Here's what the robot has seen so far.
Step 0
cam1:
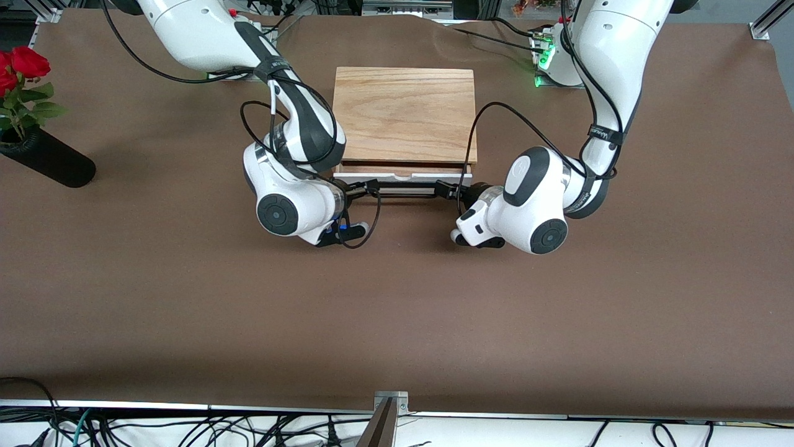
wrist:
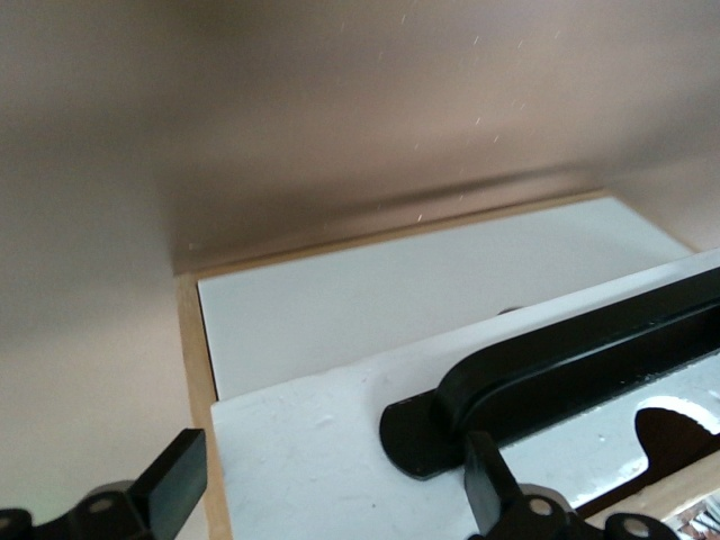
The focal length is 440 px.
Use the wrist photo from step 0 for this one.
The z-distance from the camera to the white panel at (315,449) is 170 mm.
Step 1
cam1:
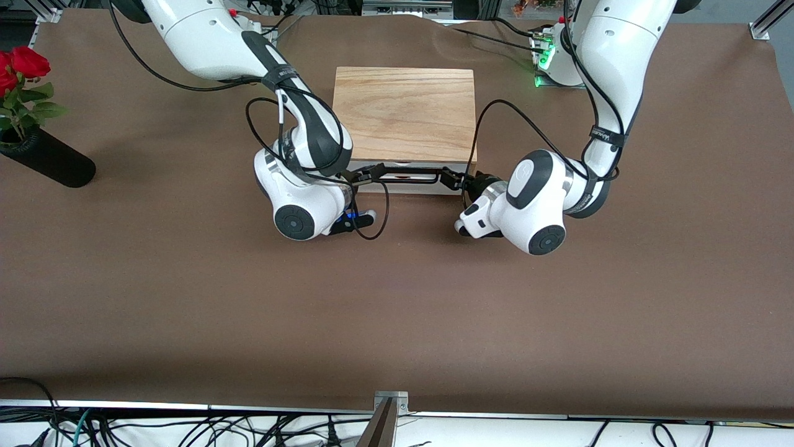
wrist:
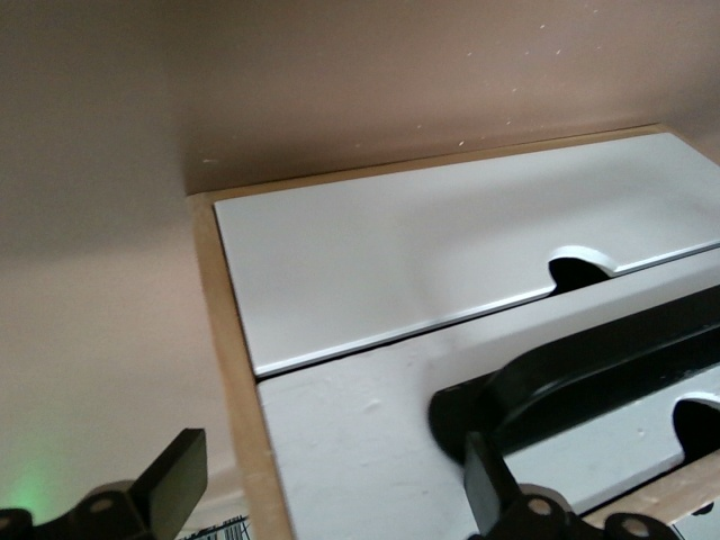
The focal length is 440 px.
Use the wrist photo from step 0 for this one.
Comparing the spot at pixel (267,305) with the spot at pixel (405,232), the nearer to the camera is the spot at pixel (267,305).
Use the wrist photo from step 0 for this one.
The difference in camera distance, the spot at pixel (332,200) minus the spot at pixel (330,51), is 58 mm.
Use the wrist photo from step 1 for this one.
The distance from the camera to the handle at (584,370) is 160 mm.
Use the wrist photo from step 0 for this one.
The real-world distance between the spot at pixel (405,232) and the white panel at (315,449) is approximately 174 mm.
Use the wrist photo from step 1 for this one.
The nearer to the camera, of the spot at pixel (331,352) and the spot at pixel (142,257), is the spot at pixel (331,352).
